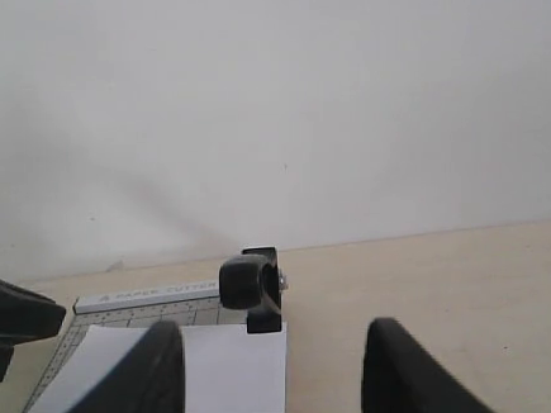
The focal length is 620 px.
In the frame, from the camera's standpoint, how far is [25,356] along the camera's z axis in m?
0.585

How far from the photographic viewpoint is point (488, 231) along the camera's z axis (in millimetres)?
705

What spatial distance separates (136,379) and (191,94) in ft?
1.853

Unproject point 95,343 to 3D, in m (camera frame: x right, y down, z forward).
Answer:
(-0.149, 0.114, 0.522)

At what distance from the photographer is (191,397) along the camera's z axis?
0.439 m

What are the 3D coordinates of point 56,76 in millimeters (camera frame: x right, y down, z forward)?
(-220, -131, 629)

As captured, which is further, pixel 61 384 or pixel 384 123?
pixel 384 123

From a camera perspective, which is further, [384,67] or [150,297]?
[384,67]

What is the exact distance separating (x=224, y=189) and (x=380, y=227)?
0.591ft

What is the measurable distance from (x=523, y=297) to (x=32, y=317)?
0.416 metres

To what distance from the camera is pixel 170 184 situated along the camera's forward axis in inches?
26.76

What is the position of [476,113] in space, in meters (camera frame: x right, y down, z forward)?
(0.207, -0.096, 0.643)

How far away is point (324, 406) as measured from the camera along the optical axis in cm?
46.6

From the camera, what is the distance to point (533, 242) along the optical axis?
66.5 cm

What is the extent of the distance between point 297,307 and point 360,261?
0.106 meters

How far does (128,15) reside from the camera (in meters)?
0.602

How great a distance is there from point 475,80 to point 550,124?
0.313ft

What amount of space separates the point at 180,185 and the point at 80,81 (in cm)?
14.8

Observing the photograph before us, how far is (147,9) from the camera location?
1.967 feet

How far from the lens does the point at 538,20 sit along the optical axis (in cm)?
60.4

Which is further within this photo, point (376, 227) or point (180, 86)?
point (376, 227)

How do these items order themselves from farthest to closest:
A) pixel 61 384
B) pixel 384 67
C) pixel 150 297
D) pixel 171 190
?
1. pixel 171 190
2. pixel 384 67
3. pixel 150 297
4. pixel 61 384

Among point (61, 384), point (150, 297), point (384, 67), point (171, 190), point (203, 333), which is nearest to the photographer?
point (61, 384)
